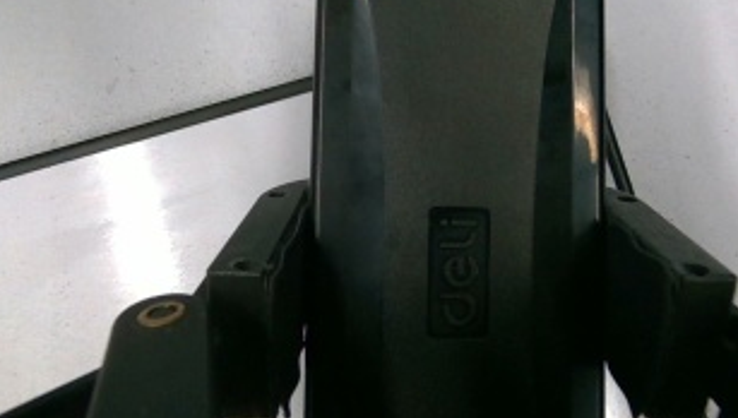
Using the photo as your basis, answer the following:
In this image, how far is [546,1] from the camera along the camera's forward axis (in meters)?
0.076

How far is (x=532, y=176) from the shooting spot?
77 mm

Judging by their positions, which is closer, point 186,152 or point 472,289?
point 472,289

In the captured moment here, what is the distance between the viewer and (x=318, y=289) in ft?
0.257

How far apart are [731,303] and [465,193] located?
0.036 m

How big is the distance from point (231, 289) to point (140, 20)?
8.5 centimetres

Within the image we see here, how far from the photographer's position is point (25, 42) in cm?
11.8

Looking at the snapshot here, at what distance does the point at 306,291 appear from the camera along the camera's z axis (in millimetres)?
79

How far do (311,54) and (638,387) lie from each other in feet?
0.303

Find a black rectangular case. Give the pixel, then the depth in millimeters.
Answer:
(457,181), 77 millimeters

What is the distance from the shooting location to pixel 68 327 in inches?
4.51

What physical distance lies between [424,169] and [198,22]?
0.241 ft

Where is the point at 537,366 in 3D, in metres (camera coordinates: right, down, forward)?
(0.024, 0.023, 0.076)

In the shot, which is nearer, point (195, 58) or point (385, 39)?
point (385, 39)

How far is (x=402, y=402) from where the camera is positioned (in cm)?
7.7

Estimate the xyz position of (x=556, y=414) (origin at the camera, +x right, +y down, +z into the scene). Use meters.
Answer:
(0.027, 0.030, 0.076)

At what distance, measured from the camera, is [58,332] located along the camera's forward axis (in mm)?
115
